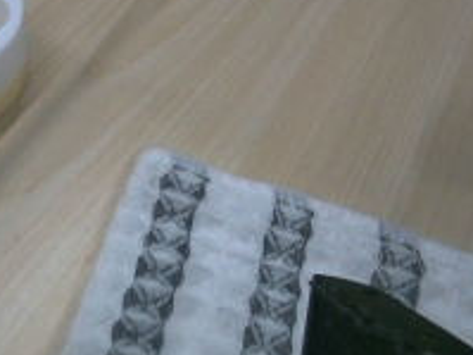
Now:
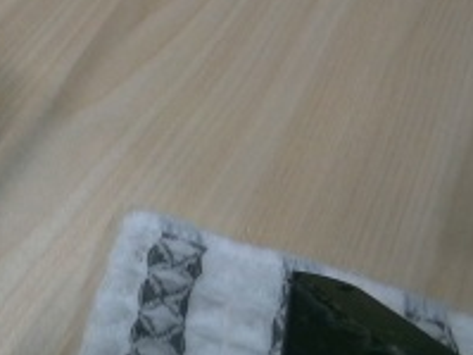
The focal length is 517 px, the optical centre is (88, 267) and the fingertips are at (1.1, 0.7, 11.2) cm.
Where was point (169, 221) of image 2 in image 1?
[179, 157]
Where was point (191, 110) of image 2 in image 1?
[202, 78]
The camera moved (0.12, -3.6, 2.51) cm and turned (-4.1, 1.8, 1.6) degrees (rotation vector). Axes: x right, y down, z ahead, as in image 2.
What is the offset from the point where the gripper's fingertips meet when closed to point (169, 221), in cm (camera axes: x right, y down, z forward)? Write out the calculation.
Match in image 1: (179, 157)
Lens distortion: small
Without the rotation = (179, 157) rotated by (4.1, -1.8, -1.6) degrees = (160, 116)
Shift in y = 116 - 221 = -105 px
Pixels from centre = 116 - 267 = -151 px
Depth = (focal length * move down - pixels from centre * move ahead) / shift = (517 * (-3.6) - (-151) * 2.51) / (-105) = (-1861.2 - (-379.01)) / (-105) = -1482.19 / (-105) = 14.1 cm
Right of the camera = (x - centre x) * depth / focal length = (169 - 88) * 14.1 / 517 = 2.2 cm
Down from the camera = (y - centre y) * depth / focal length = (221 - 267) * 14.1 / 517 = -1.3 cm
Offset = (right, down, depth) - fingertips = (2.2, -1.3, 14.1) - (1.1, 0.7, 11.2) = (1.1, -2.0, 2.9) cm
Would the fingertips close on that exact spot? no
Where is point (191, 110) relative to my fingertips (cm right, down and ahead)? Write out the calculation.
Match in image 1: (202, 78)
Lens distortion: small
Without the rotation = (202, 78) rotated by (4.1, -1.8, -1.6) degrees = (182, 33)
Shift in y = 33 - 110 = -77 px
Pixels from centre = 33 - 267 = -234 px
Depth = (focal length * move down - pixels from centre * move ahead) / shift = (517 * (-3.6) - (-234) * 2.51) / (-77) = (-1861.2 - (-587.34)) / (-77) = -1273.86 / (-77) = 16.5 cm
Right of the camera = (x - centre x) * depth / focal length = (191 - 88) * 16.5 / 517 = 3.3 cm
Down from the camera = (y - centre y) * depth / focal length = (110 - 267) * 16.5 / 517 = -5.0 cm
Offset = (right, down, depth) - fingertips = (3.3, -5.0, 16.5) - (1.1, 0.7, 11.2) = (2.2, -5.7, 5.3) cm
Would the fingertips close on that exact spot? no
